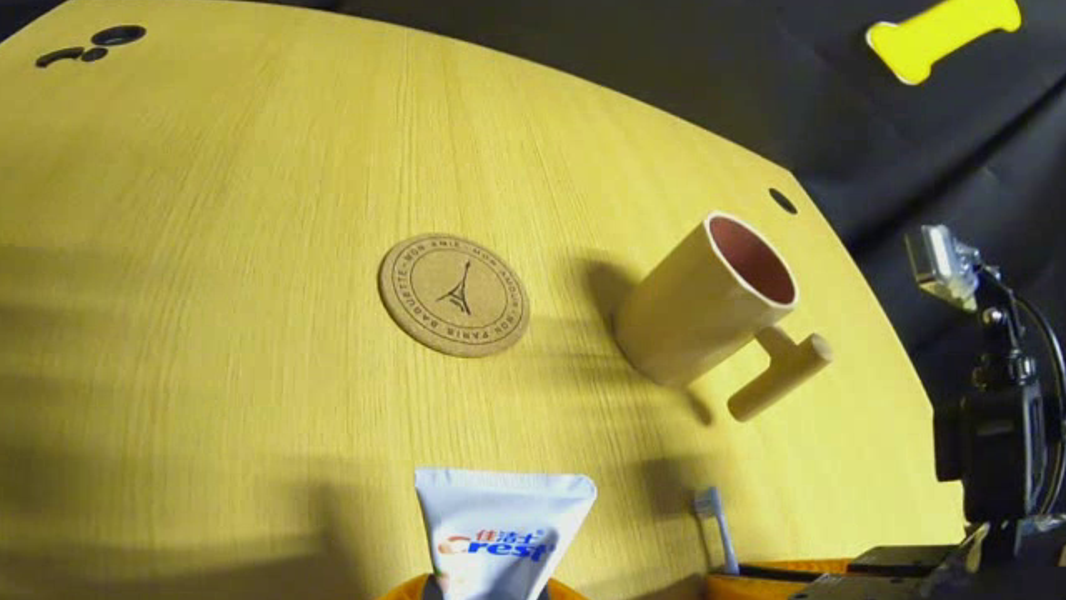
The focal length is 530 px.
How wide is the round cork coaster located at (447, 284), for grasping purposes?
Best guess: 9.7 centimetres.

